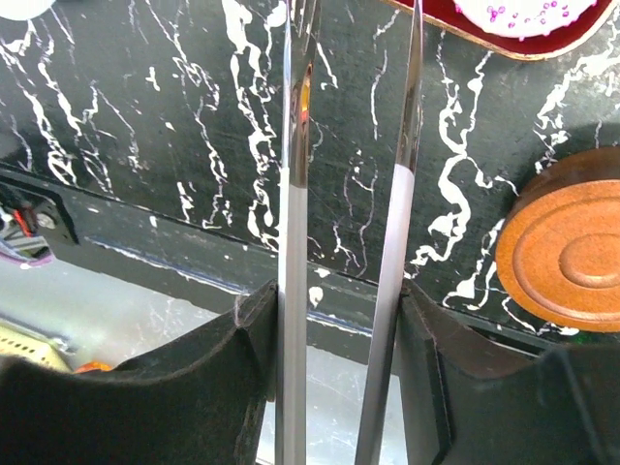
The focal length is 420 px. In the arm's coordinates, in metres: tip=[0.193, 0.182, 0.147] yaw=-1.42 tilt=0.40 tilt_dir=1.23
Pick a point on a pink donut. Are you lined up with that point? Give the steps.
Pink donut: pixel (510, 18)
Going straight down, the gripper lands at: (339, 286)
Gap right in the image ≈ 0.037 m
Gap up in the image ≈ 0.070 m
Image right, in the arm's axes = (cos(yaw), sin(yaw)) = (cos(-1.42), sin(-1.42)) = (0.150, -0.989)
Image up, in the arm's axes = (-sin(yaw), cos(yaw)) = (0.989, 0.150)
Move = gap right · image right + gap up · image up = 0.037 · (0.150, -0.989) + 0.070 · (0.989, 0.150) = (0.075, -0.026) m
Goal = tip + move = (0.193, 0.182) + (0.075, -0.026) = (0.268, 0.156) m
Distance to move = √(0.075² + (-0.026)²) = 0.079 m
Lined up (within 0.02 m)? 0.079 ≥ 0.02, so no
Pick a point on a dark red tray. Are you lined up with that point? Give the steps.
Dark red tray: pixel (541, 47)
Going straight down, the gripper lands at: (339, 286)
Gap right in the image ≈ 0.052 m
Gap up in the image ≈ 0.057 m
Image right, in the arm's axes = (cos(yaw), sin(yaw)) = (cos(-1.42), sin(-1.42)) = (0.150, -0.989)
Image up, in the arm's axes = (-sin(yaw), cos(yaw)) = (0.989, 0.150)
Move = gap right · image right + gap up · image up = 0.052 · (0.150, -0.989) + 0.057 · (0.989, 0.150) = (0.064, -0.043) m
Goal = tip + move = (0.193, 0.182) + (0.064, -0.043) = (0.257, 0.139) m
Distance to move = √(0.064² + (-0.043)²) = 0.077 m
Lined up (within 0.02 m)? 0.077 ≥ 0.02, so no
